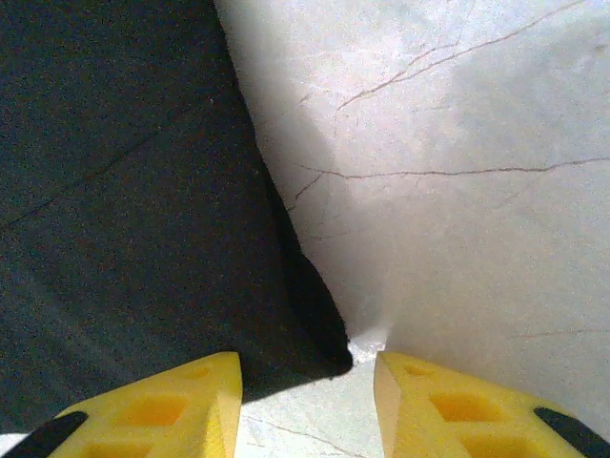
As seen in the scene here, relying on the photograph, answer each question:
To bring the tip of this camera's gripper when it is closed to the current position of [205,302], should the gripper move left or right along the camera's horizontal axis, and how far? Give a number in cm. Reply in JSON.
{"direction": "left", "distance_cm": 2.9}

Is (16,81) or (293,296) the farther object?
(16,81)

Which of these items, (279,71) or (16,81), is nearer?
(279,71)

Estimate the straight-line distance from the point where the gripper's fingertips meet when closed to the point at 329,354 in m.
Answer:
0.008

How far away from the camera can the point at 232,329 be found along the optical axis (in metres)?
0.107

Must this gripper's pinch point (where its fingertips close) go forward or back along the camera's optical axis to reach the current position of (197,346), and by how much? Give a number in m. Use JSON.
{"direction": "forward", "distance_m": 0.023}

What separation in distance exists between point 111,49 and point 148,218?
4.6 centimetres

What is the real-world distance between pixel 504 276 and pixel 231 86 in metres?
0.073

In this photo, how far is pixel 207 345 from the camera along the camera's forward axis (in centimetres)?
11.4

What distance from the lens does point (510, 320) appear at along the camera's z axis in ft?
0.256

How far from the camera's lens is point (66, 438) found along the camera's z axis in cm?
5.7

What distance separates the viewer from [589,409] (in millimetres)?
75

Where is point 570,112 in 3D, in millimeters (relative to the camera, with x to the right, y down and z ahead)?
(46, -20, 64)

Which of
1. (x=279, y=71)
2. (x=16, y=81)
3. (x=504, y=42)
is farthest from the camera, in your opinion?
(x=16, y=81)

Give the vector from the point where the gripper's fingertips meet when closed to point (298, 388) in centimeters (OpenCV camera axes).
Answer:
(-0.2, 1.3, 2.0)

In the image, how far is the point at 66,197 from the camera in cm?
12.5

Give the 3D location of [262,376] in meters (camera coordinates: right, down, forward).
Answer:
(-0.011, 0.042, 0.108)

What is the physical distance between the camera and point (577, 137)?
64mm

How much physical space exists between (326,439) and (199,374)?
55 mm

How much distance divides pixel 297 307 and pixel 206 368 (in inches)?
1.06

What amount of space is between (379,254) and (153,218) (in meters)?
0.065

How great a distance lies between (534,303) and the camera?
0.246 feet

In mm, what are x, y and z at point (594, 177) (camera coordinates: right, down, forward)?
(51, -9, 65)

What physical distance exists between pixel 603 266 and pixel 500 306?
1.9 cm

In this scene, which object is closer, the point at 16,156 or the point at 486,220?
the point at 486,220

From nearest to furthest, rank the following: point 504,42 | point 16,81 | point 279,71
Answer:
point 504,42 → point 279,71 → point 16,81

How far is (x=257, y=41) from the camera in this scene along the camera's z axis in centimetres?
8.7
